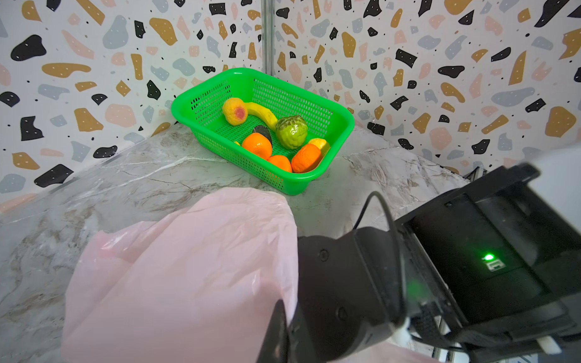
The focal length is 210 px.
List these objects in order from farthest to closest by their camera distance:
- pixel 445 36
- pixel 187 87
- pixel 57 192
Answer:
pixel 187 87 → pixel 445 36 → pixel 57 192

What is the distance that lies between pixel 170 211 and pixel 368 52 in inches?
24.48

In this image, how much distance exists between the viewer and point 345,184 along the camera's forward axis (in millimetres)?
501

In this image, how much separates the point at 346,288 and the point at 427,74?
625mm

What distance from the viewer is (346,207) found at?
46.0 centimetres

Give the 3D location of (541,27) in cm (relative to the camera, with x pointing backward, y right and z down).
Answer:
(-41.4, 46.9, -26.8)

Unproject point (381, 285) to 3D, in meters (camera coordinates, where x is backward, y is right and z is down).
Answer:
(-0.092, 0.041, 0.044)

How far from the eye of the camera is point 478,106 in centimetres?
51.8

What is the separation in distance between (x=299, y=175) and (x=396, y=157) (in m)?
0.338

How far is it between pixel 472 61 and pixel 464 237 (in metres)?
0.546

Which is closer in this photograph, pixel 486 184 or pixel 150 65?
pixel 486 184

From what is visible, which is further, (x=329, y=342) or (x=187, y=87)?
(x=187, y=87)

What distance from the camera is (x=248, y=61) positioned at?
736mm

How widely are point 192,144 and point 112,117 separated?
17.0 cm

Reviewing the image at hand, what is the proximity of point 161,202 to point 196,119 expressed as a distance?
0.706ft

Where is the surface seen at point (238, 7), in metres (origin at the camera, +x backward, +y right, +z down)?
(-0.625, -0.145, -0.456)

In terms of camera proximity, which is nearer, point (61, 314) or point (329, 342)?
point (329, 342)

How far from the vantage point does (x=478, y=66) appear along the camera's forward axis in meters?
0.487

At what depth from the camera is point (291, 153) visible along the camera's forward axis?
1.778ft

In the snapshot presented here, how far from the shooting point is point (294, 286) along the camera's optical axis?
3.96 inches

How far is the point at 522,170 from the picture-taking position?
0.122 metres

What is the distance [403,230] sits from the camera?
156 millimetres

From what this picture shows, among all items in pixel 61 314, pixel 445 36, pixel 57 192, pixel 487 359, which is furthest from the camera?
pixel 445 36
